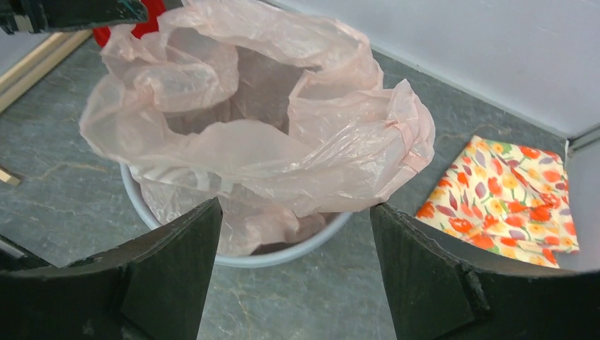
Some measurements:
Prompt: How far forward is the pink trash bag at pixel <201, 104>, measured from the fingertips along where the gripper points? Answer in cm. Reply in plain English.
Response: Depth-wise, along the approach, the pink trash bag at pixel <201, 104> lies in front of the fingers by 14.5 cm.

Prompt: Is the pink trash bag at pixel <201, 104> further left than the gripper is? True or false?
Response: true

